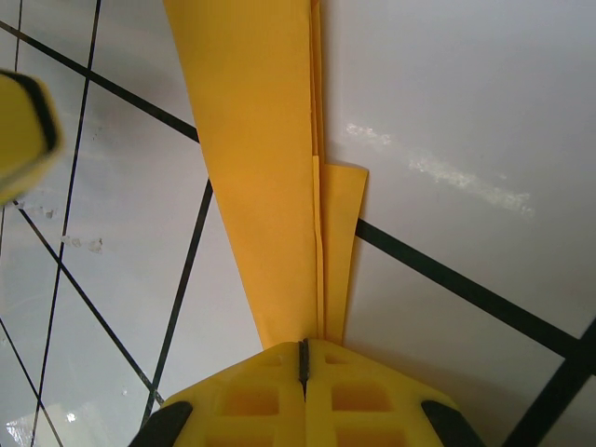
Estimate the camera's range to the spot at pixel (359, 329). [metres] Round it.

About 0.09 metres from the camera.

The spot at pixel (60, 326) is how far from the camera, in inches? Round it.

Approximately 8 inches.

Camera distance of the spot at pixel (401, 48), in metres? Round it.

0.08 metres, roughly.

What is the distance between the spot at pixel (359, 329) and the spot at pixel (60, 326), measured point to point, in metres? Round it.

Roughly 0.19 metres in a straight line.

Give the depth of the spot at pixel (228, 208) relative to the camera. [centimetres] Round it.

I'd say 11 centimetres.

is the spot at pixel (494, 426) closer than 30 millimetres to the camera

No.

